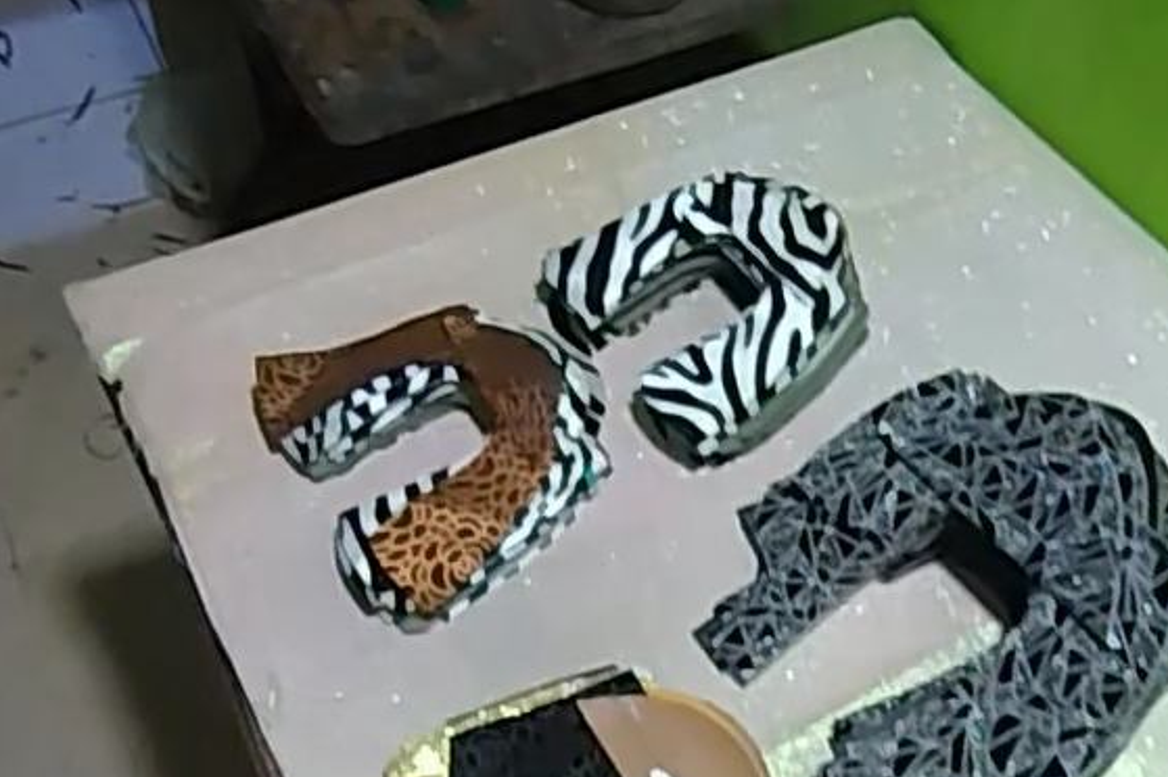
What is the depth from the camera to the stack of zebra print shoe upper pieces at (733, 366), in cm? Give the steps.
Edges: (566, 352), (837, 212)
Physical size parallel to the image plane ≈ 17.4 cm
Size in pixels = √((837 − 566)² + (352 − 212)²) = 305 px
Focal length ≈ 1280 px
Distance from the camera = focal length × physical size ÷ size in pixels = 1280 × 17.4 ÷ 305 = 73.0 cm
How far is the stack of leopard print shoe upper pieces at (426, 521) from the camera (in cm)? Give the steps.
Edges: (274, 451), (593, 365)
Physical size parallel to the image plane ≈ 17.6 cm
Size in pixels = √((593 − 274)² + (451 − 365)²) = 330 px
Distance from the camera = focal length × physical size ÷ size in pixels = 1280 × 17.6 ÷ 330 = 68.3 cm
